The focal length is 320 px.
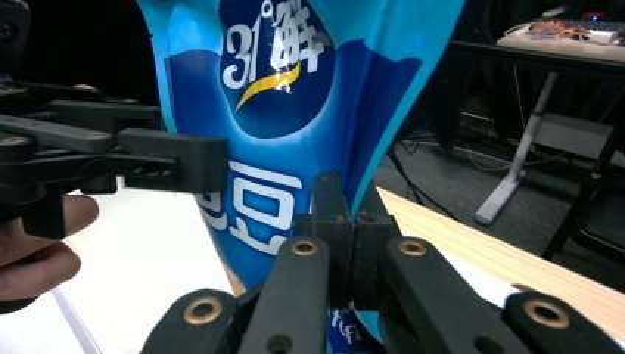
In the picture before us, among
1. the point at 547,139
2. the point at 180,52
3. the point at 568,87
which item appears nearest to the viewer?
the point at 180,52

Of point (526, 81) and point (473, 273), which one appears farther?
point (526, 81)

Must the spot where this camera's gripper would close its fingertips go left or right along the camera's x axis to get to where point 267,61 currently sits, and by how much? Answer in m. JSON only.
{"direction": "left", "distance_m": 0.024}

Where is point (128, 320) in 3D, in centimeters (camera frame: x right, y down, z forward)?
(-19.9, 15.7, 34.6)

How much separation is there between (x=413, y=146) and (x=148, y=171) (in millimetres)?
1937

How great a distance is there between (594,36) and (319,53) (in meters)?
1.247

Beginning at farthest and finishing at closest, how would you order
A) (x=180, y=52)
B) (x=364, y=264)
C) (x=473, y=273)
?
(x=473, y=273) → (x=180, y=52) → (x=364, y=264)

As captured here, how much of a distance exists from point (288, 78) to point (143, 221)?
1.479 ft

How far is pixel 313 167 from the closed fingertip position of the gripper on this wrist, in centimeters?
1.3

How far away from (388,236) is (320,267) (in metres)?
0.023

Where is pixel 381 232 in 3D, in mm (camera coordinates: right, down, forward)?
(17, 13, 77)

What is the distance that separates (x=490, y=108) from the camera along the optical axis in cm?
191.6

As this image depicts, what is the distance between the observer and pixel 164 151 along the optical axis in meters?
0.104

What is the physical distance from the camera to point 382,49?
8.5 cm

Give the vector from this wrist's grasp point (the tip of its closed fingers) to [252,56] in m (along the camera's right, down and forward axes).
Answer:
(-0.030, -0.050, 0.004)

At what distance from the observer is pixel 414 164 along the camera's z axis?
5.816 ft

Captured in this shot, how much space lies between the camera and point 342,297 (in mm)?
79

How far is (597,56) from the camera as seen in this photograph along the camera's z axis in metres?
0.878

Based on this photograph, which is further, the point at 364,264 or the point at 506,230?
the point at 506,230

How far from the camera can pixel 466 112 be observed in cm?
204.5

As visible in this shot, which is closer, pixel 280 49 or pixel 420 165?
pixel 280 49

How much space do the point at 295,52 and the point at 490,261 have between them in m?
0.420

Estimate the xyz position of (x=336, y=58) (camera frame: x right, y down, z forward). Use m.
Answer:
(0.008, -0.036, 0.097)

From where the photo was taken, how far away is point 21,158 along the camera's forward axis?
0.338 ft

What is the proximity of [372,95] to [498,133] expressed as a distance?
6.995ft

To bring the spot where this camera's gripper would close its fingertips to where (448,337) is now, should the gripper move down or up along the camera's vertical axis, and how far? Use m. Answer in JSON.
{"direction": "down", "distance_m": 0.017}

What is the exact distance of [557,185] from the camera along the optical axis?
1.580 m
